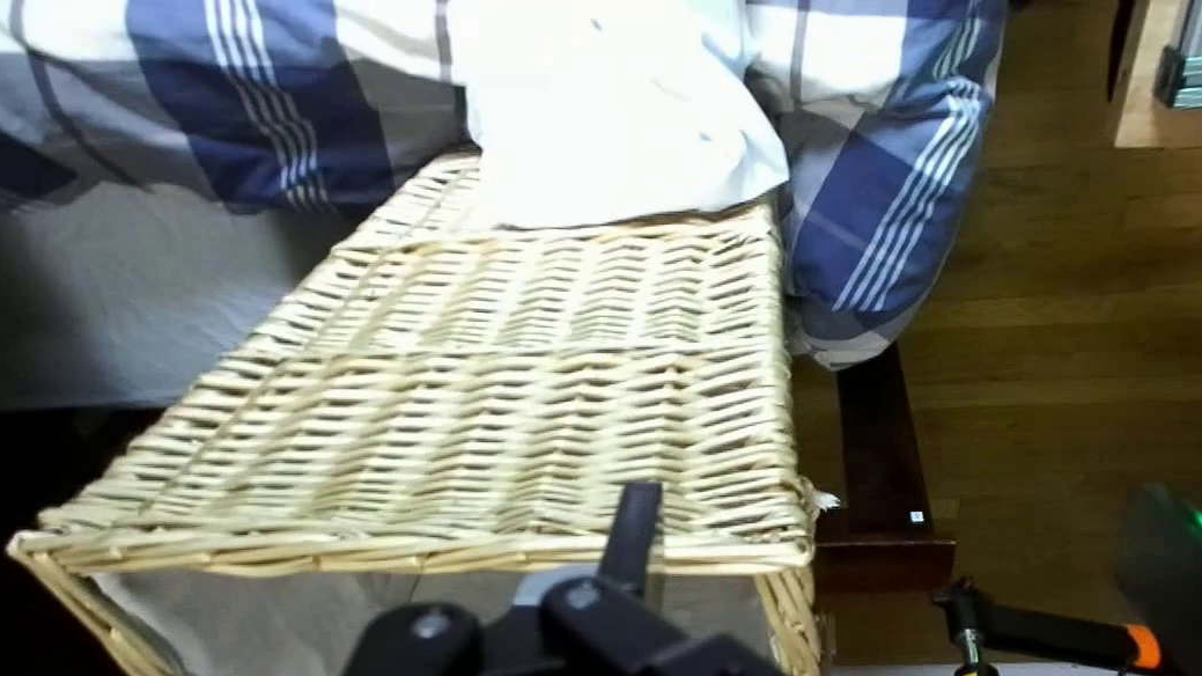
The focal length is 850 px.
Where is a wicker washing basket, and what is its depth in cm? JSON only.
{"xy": [485, 374], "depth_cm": 47.6}
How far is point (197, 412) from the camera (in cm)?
46.5
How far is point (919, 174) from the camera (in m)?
0.695
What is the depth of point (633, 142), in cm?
59.5
